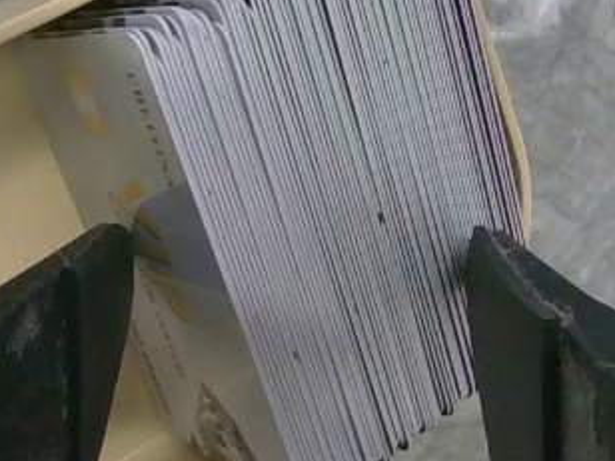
Prompt: Can you measure pixel 602,308 to pixel 72,186? (in m)
Response: about 0.102 meters

Prompt: quick q: pixel 500,372 farther from cam than pixel 72,186? True or false?
Response: false

Prompt: How far off is pixel 68,32 from pixel 500,372? (in m)
Response: about 0.083 meters

